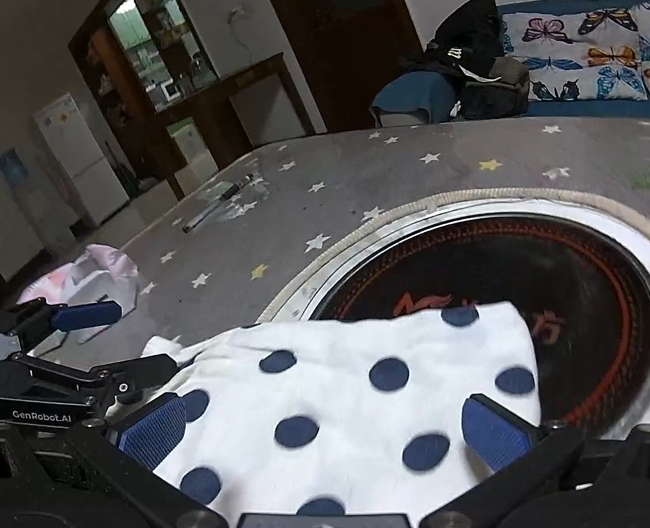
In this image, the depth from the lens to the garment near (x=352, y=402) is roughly 19.7 cm.
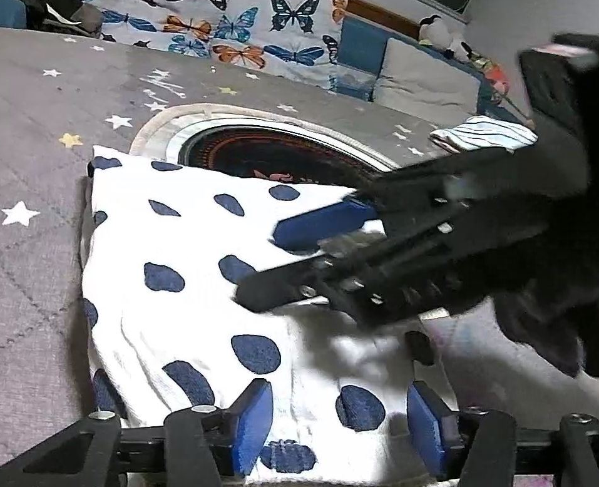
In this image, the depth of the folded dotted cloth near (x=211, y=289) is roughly 20.1 cm.
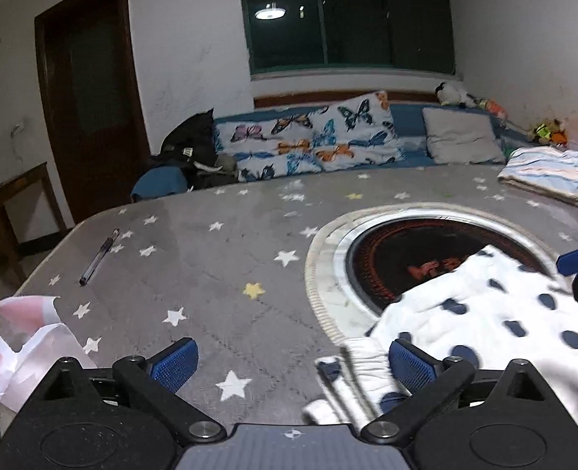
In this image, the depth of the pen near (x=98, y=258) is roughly 37.3 cm.
